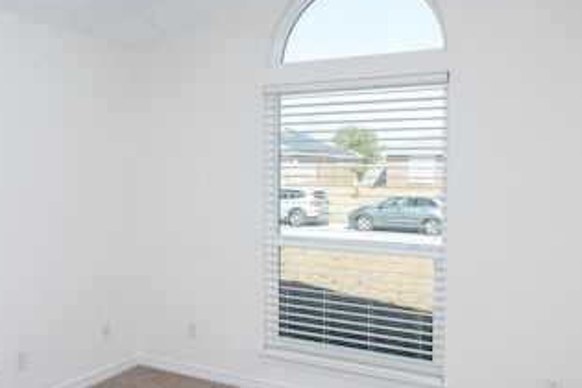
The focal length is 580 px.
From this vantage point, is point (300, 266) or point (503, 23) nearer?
point (503, 23)

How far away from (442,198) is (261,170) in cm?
121

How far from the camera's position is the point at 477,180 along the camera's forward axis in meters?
3.29

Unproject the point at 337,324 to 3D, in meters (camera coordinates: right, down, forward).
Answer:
(0.30, 0.87, 3.89)

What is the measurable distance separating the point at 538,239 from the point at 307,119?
5.19 ft

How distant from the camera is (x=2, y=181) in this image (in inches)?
135

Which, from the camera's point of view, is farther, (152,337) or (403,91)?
(152,337)

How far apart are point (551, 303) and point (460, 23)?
5.27ft

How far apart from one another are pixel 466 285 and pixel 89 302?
253 cm

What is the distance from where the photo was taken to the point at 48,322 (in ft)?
12.3

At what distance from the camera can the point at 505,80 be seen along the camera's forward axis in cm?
321

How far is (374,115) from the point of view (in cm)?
364

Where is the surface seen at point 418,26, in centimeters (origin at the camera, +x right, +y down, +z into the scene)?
(75, -99, 350)

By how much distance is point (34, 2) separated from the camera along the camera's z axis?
3350 mm

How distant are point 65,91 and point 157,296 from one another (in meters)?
1.63

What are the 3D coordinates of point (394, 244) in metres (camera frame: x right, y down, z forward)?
(0.64, 0.31, 3.63)

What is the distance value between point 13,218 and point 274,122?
5.76 feet

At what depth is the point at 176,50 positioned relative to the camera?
420cm

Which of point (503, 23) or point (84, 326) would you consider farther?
point (84, 326)

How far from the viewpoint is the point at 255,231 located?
3969 mm

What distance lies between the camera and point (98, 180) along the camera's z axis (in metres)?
4.09
